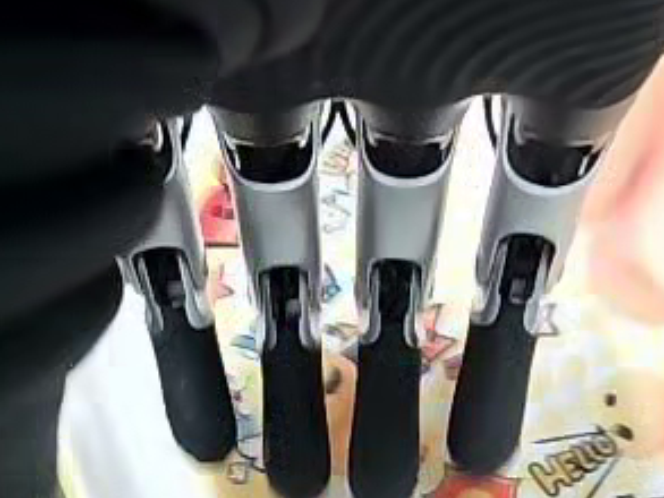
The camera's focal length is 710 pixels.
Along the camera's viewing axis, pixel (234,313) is 14.4 cm out.
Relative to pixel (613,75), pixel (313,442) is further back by 4.6 cm.
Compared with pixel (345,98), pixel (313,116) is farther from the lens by 2.6 cm.
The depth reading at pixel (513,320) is 12.5 cm.
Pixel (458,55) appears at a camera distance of 7.5 cm.
